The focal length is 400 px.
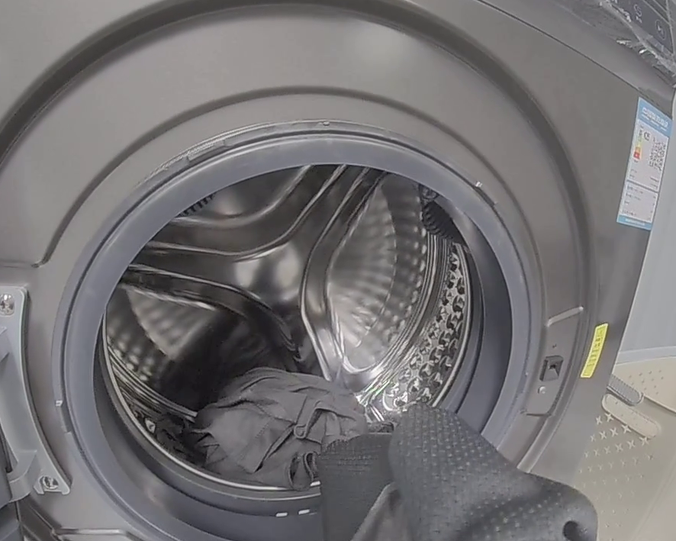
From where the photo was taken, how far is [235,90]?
19.3cm

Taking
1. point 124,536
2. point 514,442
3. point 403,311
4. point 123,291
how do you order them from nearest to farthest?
point 124,536 → point 514,442 → point 123,291 → point 403,311

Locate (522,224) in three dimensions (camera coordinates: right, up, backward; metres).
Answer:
(0.132, 0.034, -0.265)

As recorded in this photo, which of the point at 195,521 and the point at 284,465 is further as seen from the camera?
the point at 284,465

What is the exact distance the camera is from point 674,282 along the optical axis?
1025 millimetres

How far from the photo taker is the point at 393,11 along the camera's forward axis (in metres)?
0.192

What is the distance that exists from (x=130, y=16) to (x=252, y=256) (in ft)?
1.163

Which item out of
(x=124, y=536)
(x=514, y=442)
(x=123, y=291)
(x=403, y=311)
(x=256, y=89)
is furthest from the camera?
(x=403, y=311)

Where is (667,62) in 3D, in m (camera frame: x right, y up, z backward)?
(0.278, 0.189, -0.244)

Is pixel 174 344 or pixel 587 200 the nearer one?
pixel 587 200

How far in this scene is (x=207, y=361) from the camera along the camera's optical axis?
0.575m

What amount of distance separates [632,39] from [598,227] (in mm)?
161

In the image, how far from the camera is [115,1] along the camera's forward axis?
0.156 meters

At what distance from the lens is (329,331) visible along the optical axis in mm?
564

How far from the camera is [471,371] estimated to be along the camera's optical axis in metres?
0.339

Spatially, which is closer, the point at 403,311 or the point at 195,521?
the point at 195,521

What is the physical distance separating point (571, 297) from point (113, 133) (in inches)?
13.49

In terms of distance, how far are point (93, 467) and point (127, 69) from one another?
0.727ft

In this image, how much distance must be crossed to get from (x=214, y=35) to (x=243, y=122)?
0.046 metres

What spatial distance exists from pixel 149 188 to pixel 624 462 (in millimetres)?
761

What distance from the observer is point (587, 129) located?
248 millimetres

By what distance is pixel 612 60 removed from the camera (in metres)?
0.235

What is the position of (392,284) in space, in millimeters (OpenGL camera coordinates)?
(80, -22, -587)
